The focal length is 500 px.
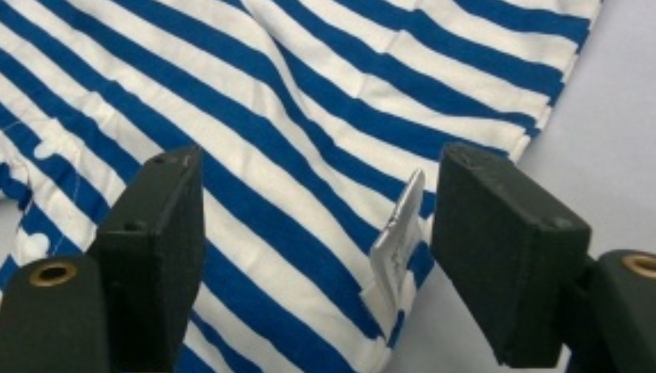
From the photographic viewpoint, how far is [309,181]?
137 mm

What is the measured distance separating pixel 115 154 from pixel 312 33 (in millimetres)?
83

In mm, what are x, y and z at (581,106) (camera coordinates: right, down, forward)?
(72, -23, 149)

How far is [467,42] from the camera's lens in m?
0.17

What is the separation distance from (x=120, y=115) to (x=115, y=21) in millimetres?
53

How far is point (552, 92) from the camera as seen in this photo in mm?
152

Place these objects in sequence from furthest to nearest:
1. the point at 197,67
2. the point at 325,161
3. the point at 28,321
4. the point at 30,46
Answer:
the point at 30,46
the point at 197,67
the point at 325,161
the point at 28,321

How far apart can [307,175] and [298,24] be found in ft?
0.24

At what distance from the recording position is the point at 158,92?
18.1 cm

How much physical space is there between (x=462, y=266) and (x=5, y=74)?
217mm

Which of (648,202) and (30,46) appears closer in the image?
(648,202)

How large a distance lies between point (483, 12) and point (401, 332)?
10.8 centimetres

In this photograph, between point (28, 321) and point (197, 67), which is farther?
point (197, 67)

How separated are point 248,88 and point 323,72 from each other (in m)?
0.03

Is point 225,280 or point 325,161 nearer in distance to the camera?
point 225,280

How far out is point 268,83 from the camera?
0.529 ft

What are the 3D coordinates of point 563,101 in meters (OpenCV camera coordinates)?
(0.068, -0.025, 0.151)

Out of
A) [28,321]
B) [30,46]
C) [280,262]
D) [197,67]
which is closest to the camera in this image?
[28,321]

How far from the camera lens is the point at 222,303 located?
125 mm

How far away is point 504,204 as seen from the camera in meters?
0.08

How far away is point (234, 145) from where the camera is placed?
5.71 inches

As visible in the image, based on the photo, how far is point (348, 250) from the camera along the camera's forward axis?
0.414 feet

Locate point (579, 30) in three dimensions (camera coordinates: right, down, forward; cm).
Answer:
(7.6, -4.7, 15.8)
